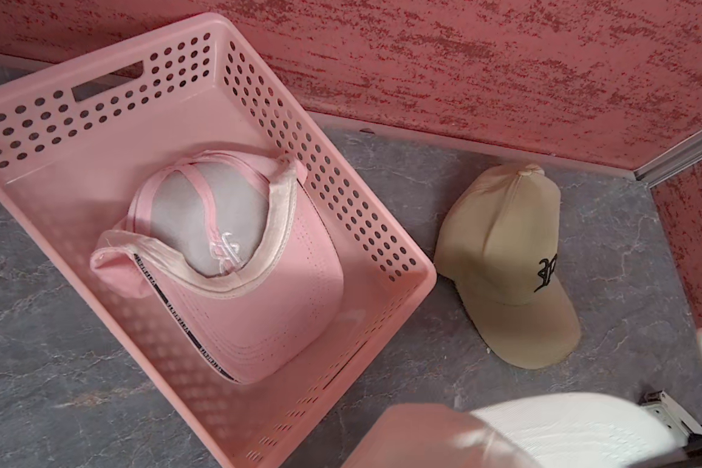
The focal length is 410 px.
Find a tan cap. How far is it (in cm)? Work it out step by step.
Position in the image: (509, 256)
Edge pixels: (489, 169), (518, 367)
Size in the image = √((518 - 489)² + (367 - 169)²) = 200 px
Physical size ≈ 23.4 cm
Depth = focal length × physical size / size in the image = 410 × 23.4 / 200 = 48.0 cm
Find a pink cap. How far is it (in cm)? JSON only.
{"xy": [262, 295], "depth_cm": 40.2}
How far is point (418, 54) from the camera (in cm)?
48.4
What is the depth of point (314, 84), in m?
0.508
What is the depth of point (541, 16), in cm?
45.7
